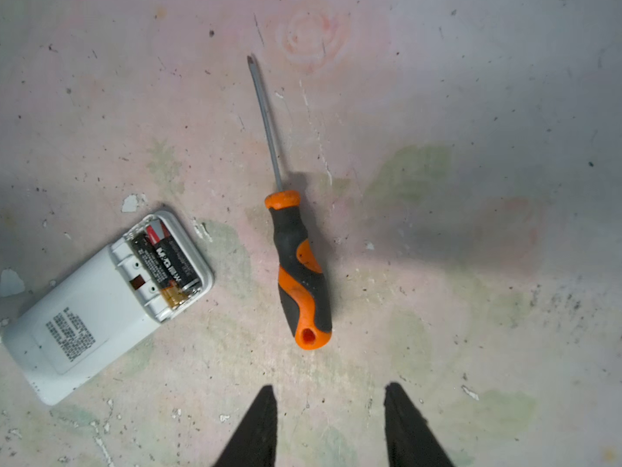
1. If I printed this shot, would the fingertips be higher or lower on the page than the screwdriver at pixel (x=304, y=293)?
The fingertips are lower in the shot.
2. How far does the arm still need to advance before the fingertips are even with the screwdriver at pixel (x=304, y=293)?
Something like 2.3 inches.
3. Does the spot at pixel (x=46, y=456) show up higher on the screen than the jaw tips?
No.
